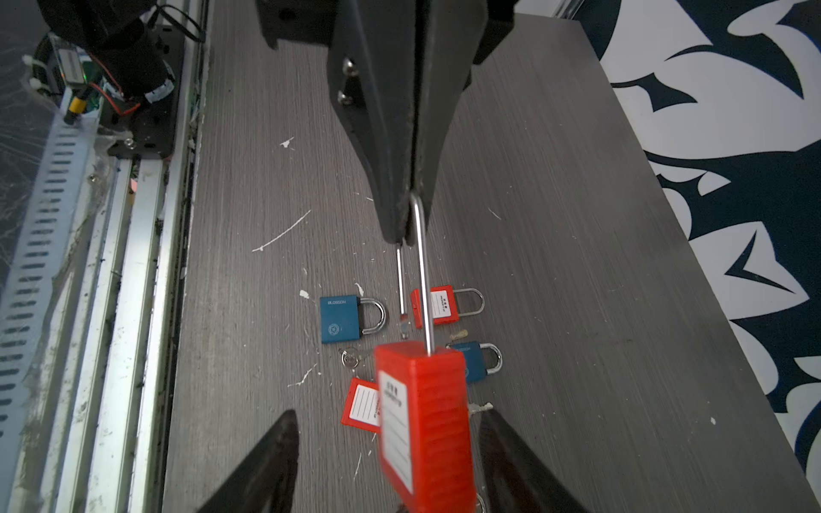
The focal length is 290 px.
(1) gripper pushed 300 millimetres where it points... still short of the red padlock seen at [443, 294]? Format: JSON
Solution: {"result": false}
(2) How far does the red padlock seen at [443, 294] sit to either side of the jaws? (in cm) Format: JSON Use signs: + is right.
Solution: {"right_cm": 6.0}
